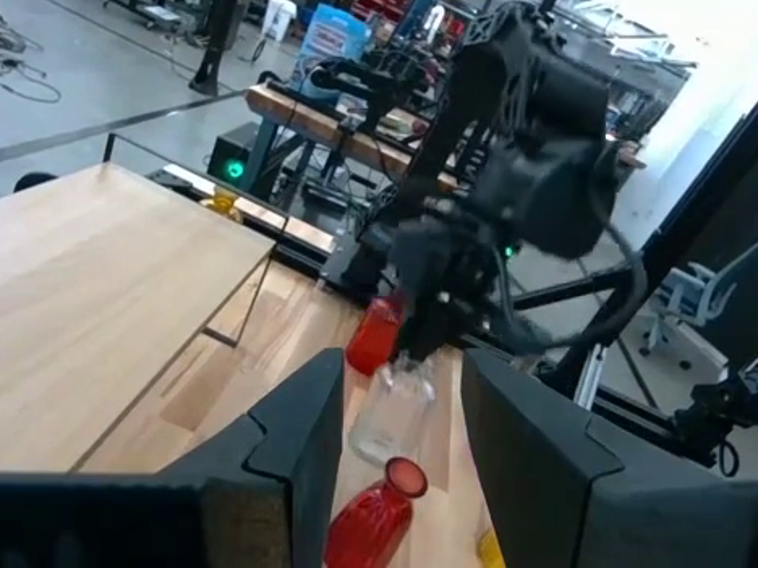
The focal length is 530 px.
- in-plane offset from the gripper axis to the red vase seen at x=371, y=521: left: 0.4 cm, down: 25.9 cm
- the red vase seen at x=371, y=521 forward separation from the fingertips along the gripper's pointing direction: 22.2 cm
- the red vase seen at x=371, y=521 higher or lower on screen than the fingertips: lower
